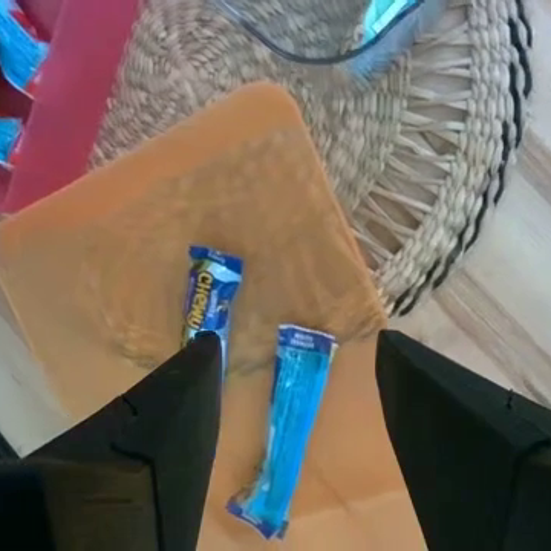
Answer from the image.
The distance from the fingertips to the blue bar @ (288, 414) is 19.3 centimetres.
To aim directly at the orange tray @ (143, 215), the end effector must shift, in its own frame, down.
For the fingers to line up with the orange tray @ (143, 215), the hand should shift 8.8 centimetres left.
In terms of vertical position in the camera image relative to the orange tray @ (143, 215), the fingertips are further down.
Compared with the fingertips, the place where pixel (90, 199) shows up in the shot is higher.
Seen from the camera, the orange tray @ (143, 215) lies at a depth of 32.2 centimetres.
